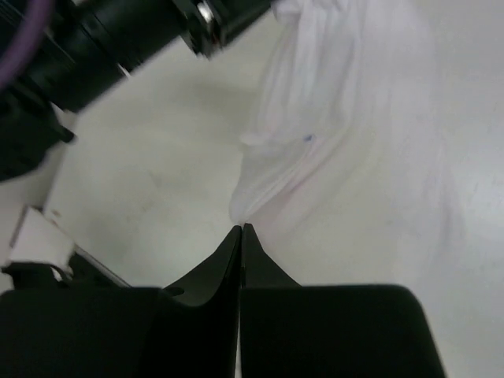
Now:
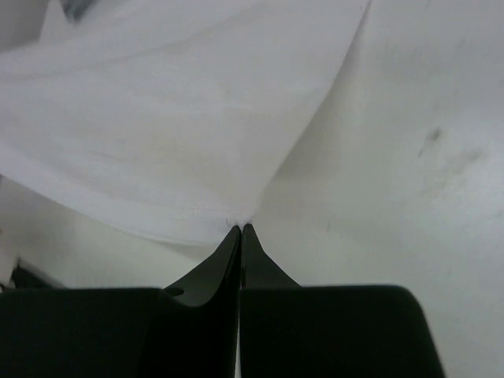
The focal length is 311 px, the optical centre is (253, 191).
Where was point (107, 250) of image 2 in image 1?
[170, 250]
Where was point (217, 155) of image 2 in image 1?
[302, 181]
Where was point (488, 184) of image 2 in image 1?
out of view
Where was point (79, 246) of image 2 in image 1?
[139, 240]
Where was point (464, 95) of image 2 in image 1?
out of view
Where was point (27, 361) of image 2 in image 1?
on the gripper
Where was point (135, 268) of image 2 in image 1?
hidden
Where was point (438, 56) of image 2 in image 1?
out of view
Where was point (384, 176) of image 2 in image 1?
[480, 234]
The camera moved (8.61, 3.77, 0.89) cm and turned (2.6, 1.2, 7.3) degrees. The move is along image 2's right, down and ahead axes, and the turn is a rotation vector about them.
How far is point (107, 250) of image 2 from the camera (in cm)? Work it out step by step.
In image 1: (170, 250)
Lens distortion: small
Corrected for the turn = (170, 250) rotated by (-2.6, -1.2, -7.3) degrees = (171, 276)
Shift in x = 171 − 107 = 64 px
Pixels from centre = 171 − 253 = -82 px
Depth = (focal length × move right − pixels from centre × move ahead) / shift = (311 × 8.61 − (-82) × 0.89) / 64 = (2677.71 − (-72.98)) / 64 = 2750.69 / 64 = 43.0 cm
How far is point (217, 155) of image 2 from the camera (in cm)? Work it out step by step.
In image 1: (302, 181)
Lens distortion: small
Corrected for the turn = (302, 181) rotated by (-2.6, -1.2, -7.3) degrees = (295, 189)
Shift in x = 295 − 217 = 78 px
Pixels from centre = 295 − 253 = 42 px
Depth = (focal length × move right − pixels from centre × move ahead) / shift = (311 × 8.61 − 42 × 0.89) / 78 = (2677.71 − 37.38) / 78 = 2640.33 / 78 = 33.9 cm
